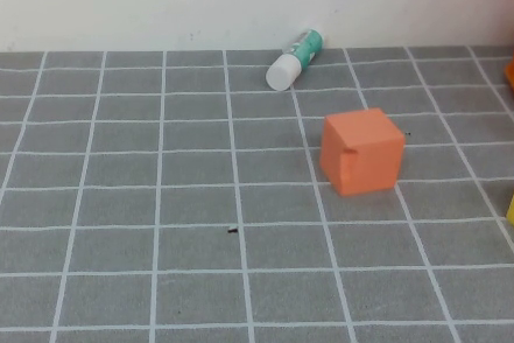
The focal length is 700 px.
Roughly how far is the green-and-white tube near <294, 61> from the small orange cube near <363, 152> in the actual scene? Tell me briefly. approx 6 in
Judging by the image, how wide do you think the small orange cube near <363, 152> is? Tell me briefly. Around 2 in across.
In this picture, how far from the camera is the small orange cube near <363, 152>? Tell me briefly. 16 in or so.
